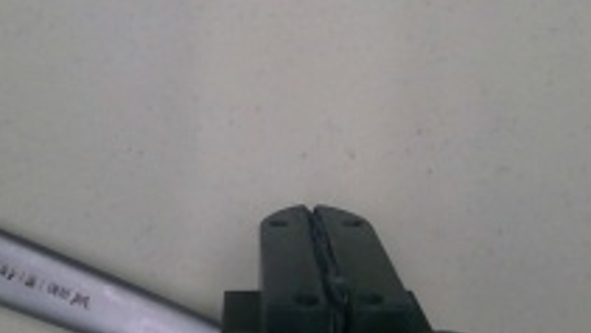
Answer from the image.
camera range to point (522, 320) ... 0.112 m
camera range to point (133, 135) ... 0.121 m
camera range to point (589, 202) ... 0.116 m
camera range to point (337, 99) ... 0.122 m
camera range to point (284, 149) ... 0.120 m
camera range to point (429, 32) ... 0.125 m
